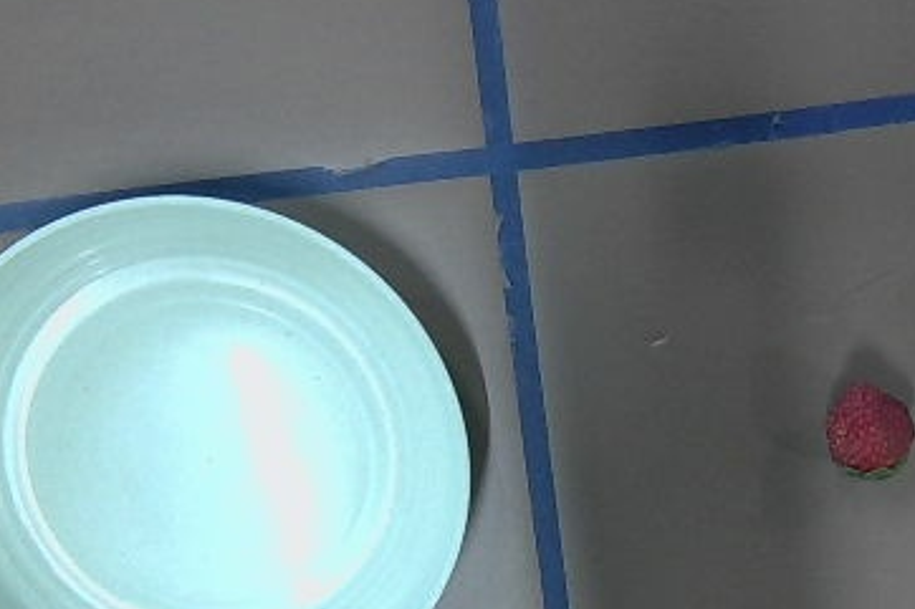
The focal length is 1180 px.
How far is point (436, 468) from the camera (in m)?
0.437
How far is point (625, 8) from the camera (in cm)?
41.4
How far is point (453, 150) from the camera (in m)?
0.423
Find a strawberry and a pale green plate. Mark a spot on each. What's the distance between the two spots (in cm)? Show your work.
Strawberry: pixel (870, 425), depth ≈ 42.5 cm
Pale green plate: pixel (190, 438), depth ≈ 43.9 cm
Offset in the image plane ≈ 24.9 cm
Depth offset = 43.9 − 42.5 = 1.4 cm
Distance = √(offset in the image plane² + depth offset²) = √(24.9² + 1.4²) = 24.9 cm
